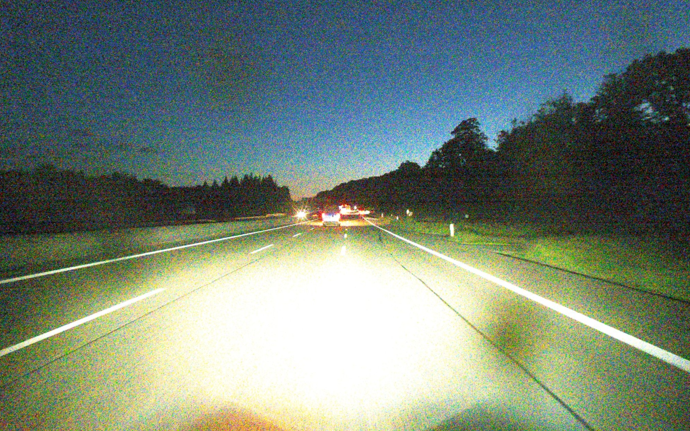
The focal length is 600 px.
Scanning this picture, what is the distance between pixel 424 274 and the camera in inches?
636

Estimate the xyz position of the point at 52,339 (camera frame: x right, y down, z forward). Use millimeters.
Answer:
(-3607, 1454, 7418)

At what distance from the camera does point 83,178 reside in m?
72.5

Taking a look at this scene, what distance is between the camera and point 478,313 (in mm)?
9646

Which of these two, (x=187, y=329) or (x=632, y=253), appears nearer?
(x=187, y=329)

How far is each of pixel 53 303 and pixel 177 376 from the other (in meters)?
5.51

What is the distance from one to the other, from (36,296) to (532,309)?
8.93m

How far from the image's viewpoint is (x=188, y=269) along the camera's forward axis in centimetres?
1682

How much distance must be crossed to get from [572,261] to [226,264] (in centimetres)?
1127

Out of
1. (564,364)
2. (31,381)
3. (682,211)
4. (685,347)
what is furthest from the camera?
(682,211)

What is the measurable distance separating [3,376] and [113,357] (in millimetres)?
1061

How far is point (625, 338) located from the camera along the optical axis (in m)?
7.81

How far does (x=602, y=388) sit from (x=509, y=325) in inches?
122

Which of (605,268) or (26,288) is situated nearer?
(26,288)

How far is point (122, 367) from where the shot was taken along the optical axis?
19.7 feet

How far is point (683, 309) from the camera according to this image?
10432 mm

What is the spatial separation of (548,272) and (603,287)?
362 cm

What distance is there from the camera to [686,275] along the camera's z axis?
12.0m

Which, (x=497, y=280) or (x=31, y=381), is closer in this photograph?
(x=31, y=381)

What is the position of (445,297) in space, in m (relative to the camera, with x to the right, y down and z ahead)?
(1.96, 1.53, 11.68)

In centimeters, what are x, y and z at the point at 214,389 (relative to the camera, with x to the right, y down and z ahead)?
(-117, 149, 537)

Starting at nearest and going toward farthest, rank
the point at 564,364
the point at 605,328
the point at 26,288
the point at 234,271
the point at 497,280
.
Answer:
1. the point at 564,364
2. the point at 605,328
3. the point at 26,288
4. the point at 497,280
5. the point at 234,271

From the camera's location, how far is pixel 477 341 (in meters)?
7.54
